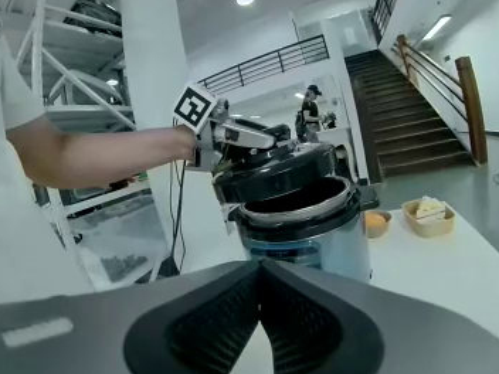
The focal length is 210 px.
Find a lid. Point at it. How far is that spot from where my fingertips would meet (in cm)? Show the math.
Where the fingertips would meet: at (251, 258), depth: about 10.7 cm
Lid: at (281, 172), depth: about 29.4 cm
Forward = object depth - fingertip depth = 29.4 - 10.7 = 18.7 cm
Right of the fingertips: about 2.9 cm
Down from the fingertips: about -3.4 cm
Straight-line distance = sqrt(forward^2 + right^2 + down^2) = sqrt(18.7^2 + 2.9^2 + (-3.4)^2) = 19.2 cm
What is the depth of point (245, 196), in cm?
30.8
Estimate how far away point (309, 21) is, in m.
6.43
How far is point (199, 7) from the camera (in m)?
5.45
